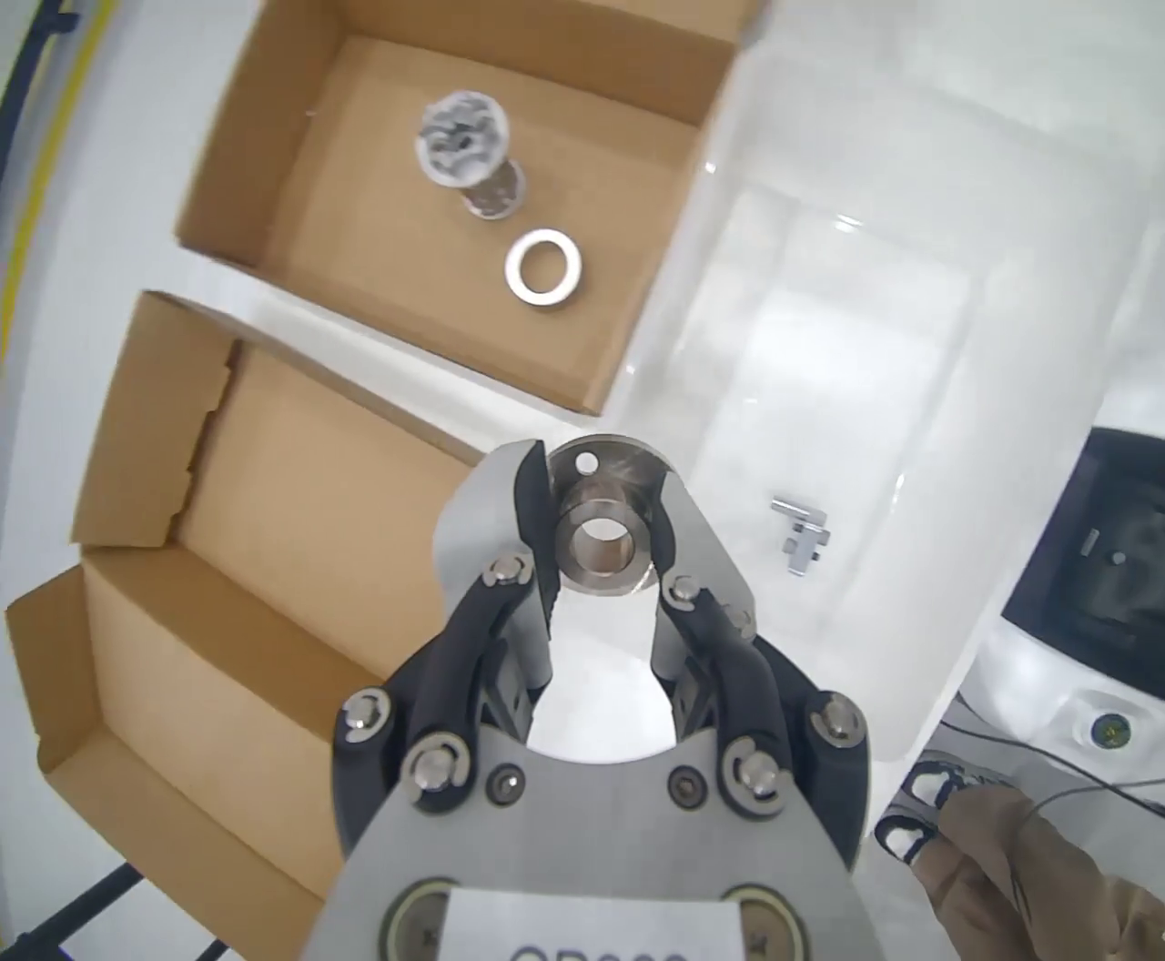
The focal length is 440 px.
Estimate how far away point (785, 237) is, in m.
0.270
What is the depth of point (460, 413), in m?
0.320
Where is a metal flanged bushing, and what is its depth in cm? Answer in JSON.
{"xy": [604, 479], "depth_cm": 13.1}
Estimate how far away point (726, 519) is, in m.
0.292
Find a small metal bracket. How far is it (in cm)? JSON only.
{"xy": [811, 535], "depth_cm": 27.6}
